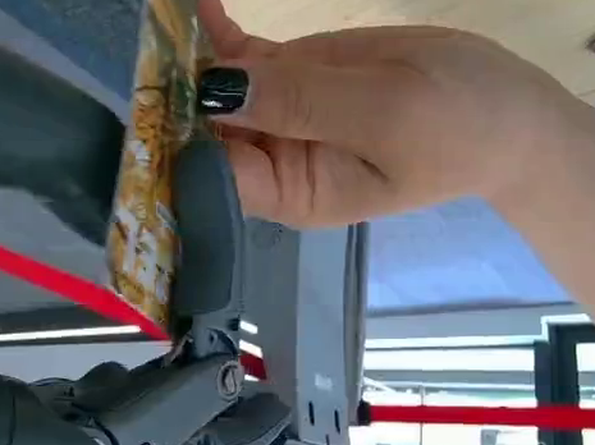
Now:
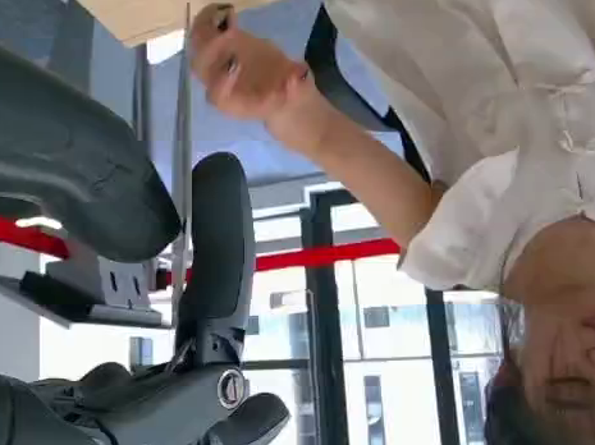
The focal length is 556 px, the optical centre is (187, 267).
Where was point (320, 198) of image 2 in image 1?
[562, 332]
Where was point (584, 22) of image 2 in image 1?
out of view
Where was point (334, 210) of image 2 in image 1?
[581, 348]
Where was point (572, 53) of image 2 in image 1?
out of view
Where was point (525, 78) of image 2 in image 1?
out of view
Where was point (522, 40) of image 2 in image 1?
out of view
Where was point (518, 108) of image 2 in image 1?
out of view
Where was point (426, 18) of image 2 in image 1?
out of view
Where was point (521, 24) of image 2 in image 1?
out of view
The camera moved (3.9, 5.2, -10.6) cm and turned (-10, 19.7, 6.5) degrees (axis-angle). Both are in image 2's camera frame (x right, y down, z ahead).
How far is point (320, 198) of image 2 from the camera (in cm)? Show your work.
In image 1: (562, 332)
Lens distortion: small
Corrected for the turn = (562, 332) rotated by (10, -19.7, -6.5) degrees = (328, 205)
Disparity in x = 328 - 320 = 8 px, too small to triangulate
Estimated depth ≈ 346.8 cm
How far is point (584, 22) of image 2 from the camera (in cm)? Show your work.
In image 1: out of view, so can't triangulate
Estimated depth ≈ 62.8 cm
